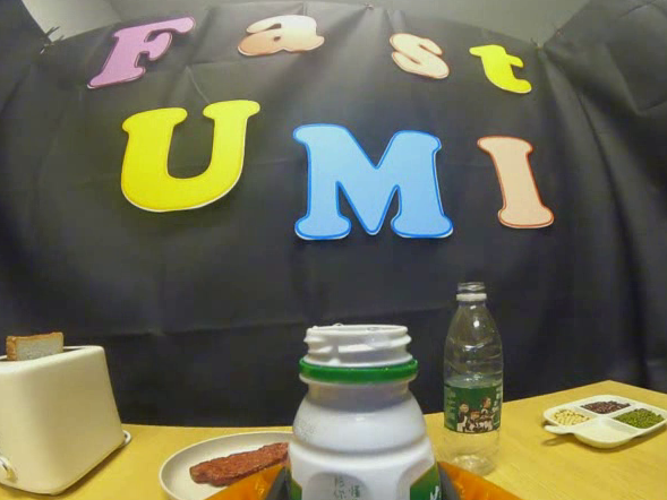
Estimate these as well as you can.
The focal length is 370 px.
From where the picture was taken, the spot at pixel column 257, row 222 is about 715 mm away.
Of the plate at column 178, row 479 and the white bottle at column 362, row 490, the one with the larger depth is the plate.
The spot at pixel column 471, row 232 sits 750 mm from the camera.
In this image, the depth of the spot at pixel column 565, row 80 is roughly 852 mm.
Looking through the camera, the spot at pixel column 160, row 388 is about 616 mm away.
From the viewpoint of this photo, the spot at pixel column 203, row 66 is 811 mm away.
